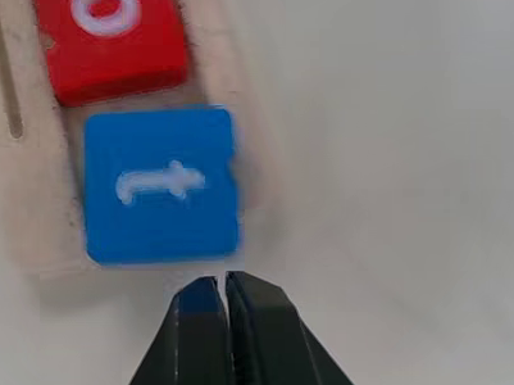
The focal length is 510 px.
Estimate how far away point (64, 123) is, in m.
0.12
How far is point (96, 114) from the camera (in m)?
0.11
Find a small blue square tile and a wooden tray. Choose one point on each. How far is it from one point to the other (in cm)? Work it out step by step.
Small blue square tile: at (159, 182), depth ≈ 10.5 cm
Wooden tray: at (31, 135), depth ≈ 11.7 cm
Gap in the image plane ≈ 3.3 cm
Depth gap = 11.7 − 10.5 = 1.2 cm
Total distance = √(gap in the image plane² + depth gap²) = √(3.3² + 1.2²) = 3.5 cm
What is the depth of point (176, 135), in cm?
10.6
